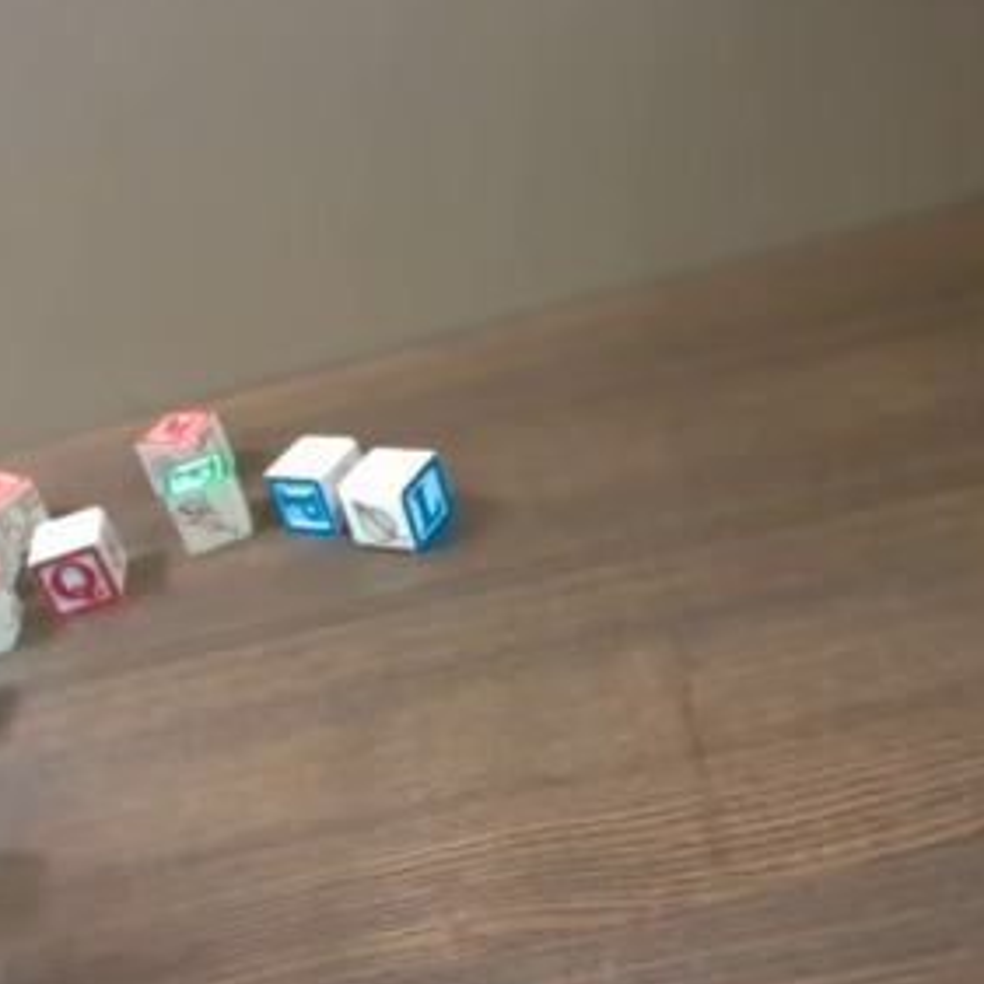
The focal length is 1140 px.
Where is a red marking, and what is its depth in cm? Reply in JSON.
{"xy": [1, 484], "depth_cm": 53.3}
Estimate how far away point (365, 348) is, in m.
0.636
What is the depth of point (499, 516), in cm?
46.2
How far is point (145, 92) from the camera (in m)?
0.564
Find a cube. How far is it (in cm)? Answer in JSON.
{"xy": [397, 495], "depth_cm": 44.5}
